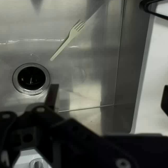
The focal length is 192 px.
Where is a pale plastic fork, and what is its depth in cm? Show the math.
Pixel: (67, 40)
Endpoints: (50, 60), (83, 21)
Span in the image = √((83 − 50)² + (60 − 21)²) = 51 px
Actual span ≈ 15.1 cm
Depth = focal length × actual span ÷ span in the image = 192 × 15.1 ÷ 51 = 56.8 cm
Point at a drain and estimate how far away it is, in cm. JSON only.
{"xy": [31, 79], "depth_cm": 61.6}
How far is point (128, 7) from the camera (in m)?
0.521
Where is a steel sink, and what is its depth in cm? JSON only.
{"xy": [88, 68], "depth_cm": 62.6}
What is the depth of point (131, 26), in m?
0.513
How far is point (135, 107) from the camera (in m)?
0.516
